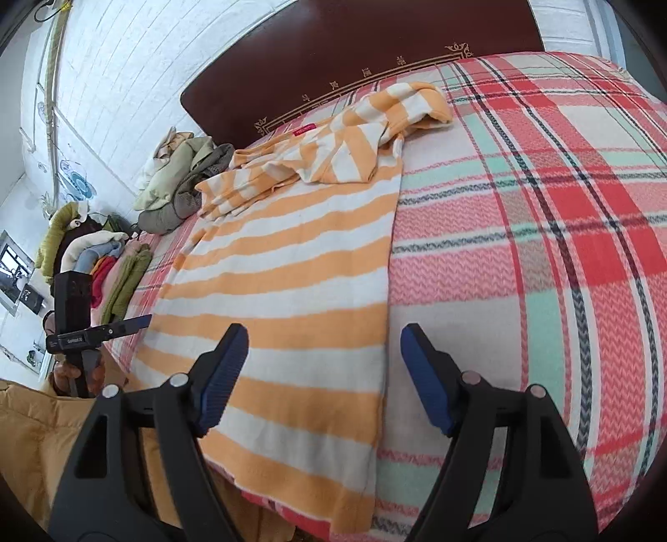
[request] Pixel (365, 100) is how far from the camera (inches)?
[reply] approximately 10.5 in
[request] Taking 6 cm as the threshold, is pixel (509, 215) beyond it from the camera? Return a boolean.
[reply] true
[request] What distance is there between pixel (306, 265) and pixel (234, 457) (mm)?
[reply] approximately 153 mm
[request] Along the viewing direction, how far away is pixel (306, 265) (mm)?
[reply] approximately 201 mm
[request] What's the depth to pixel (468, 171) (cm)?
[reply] approximately 16.9 cm
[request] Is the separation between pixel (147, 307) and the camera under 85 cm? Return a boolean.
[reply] true
